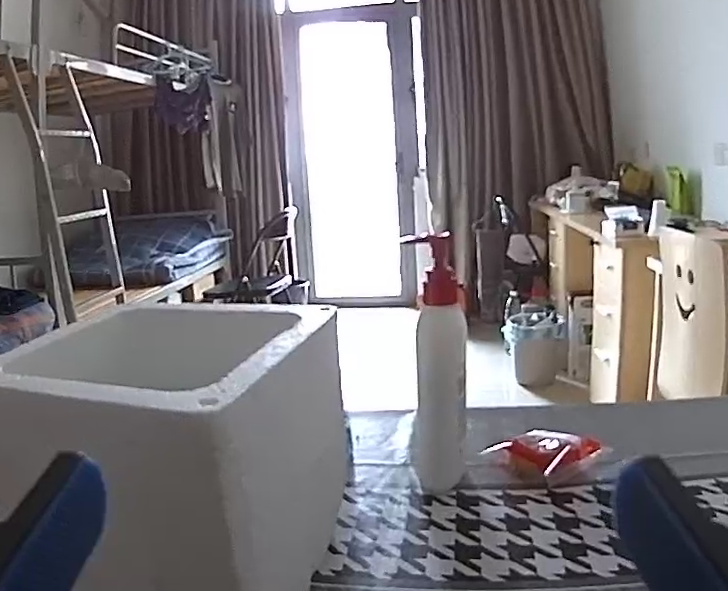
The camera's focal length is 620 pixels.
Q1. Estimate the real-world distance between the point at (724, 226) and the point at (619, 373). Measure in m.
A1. 0.79 metres

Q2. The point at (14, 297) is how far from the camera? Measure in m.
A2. 1.86 metres

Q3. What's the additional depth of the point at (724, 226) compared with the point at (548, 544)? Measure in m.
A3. 1.69 metres

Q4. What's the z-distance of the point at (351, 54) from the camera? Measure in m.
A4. 3.86 metres

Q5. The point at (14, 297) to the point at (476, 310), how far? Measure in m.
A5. 2.59 metres

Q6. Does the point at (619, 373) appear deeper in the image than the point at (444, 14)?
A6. no

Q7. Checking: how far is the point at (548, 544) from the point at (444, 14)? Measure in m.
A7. 3.77 metres

